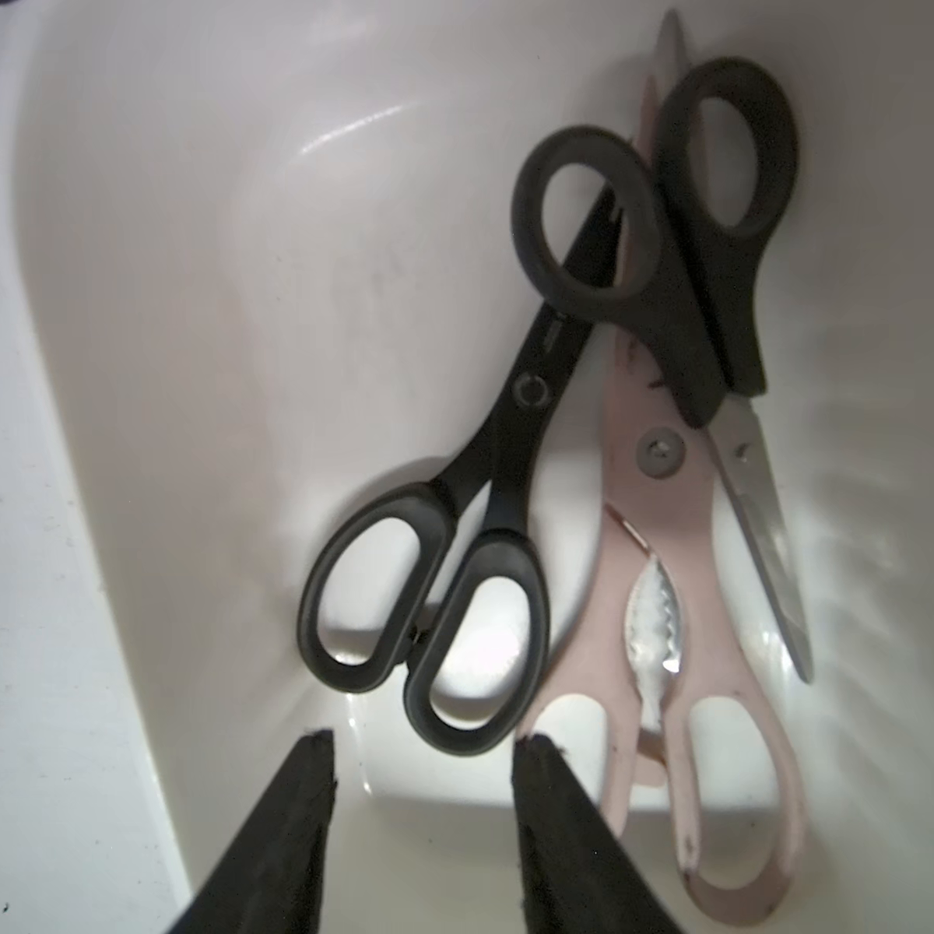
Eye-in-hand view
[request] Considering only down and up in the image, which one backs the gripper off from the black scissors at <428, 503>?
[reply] down
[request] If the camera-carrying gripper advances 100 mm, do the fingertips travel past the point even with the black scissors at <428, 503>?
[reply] yep
